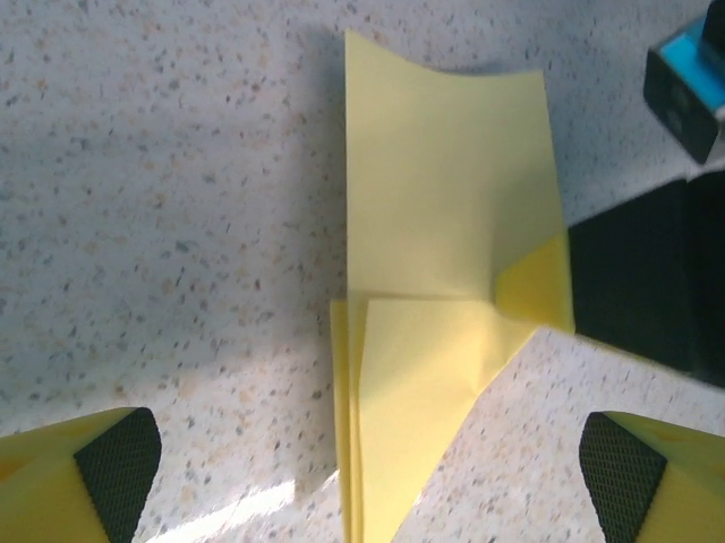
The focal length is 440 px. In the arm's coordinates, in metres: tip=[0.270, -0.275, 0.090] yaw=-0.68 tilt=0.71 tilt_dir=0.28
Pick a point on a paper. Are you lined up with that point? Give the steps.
Paper: pixel (448, 226)
Spot straight below the gripper: (276, 380)
Gap right in the picture ≈ 0.068 m
Gap up in the picture ≈ 0.061 m
Picture right, in the arm's axes = (cos(yaw), sin(yaw)) = (cos(-0.68), sin(-0.68)) = (0.778, -0.629)
Picture up, in the arm's axes = (-sin(yaw), cos(yaw)) = (0.629, 0.778)
Move = gap right × picture right + gap up × picture up = 0.068 × (0.778, -0.629) + 0.061 × (0.629, 0.778) = (0.091, 0.005) m
New position = tip + move = (0.270, -0.275) + (0.091, 0.005) = (0.361, -0.270) m
Distance to move = √(0.091² + 0.005²) = 0.091 m
Lined up (within 0.02 m)? 0.091 ≥ 0.02, so no
